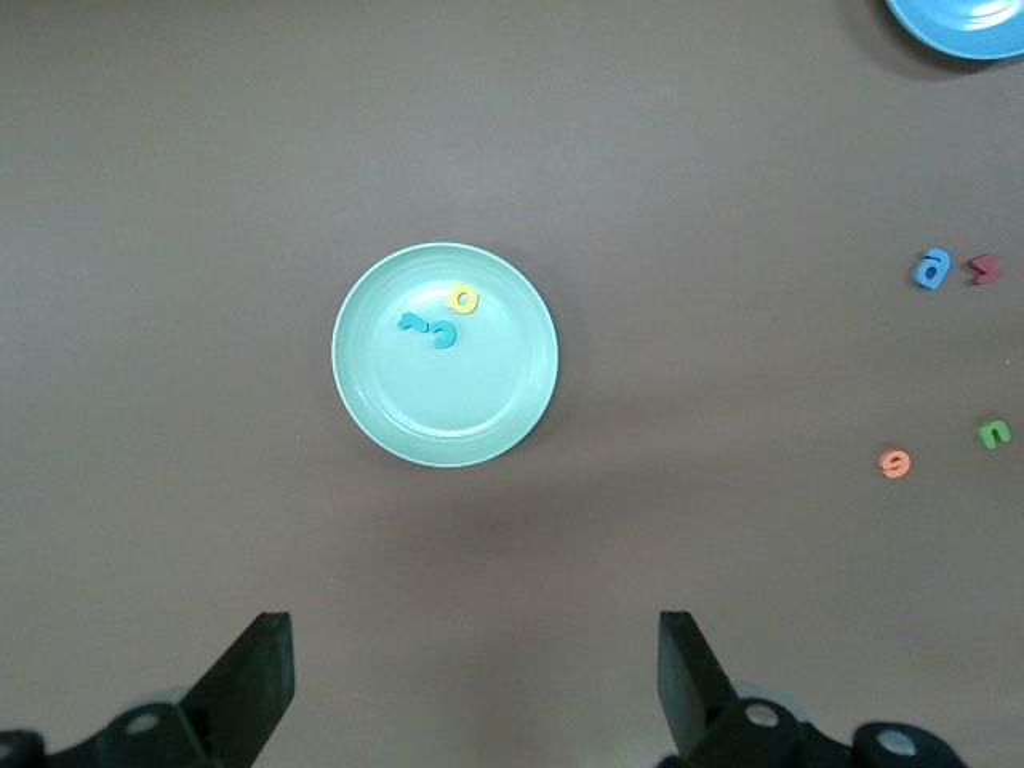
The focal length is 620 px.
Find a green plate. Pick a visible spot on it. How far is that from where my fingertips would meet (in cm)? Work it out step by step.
Where the fingertips would meet: at (478, 625), depth ≈ 16.4 cm
Green plate: at (392, 408), depth ≈ 56.8 cm
Ahead = object depth − fingertip depth = 56.8 − 16.4 = 40.4 cm
Right of the fingertips ≈ -10.3 cm
Down from the fingertips ≈ -4.6 cm
Straight-line distance = √(ahead² + right² + down²) = √(40.4² + (-10.3)² + (-4.6)²) = 41.9 cm
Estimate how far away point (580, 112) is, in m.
0.531
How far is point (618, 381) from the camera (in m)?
0.571
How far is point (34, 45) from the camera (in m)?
0.524
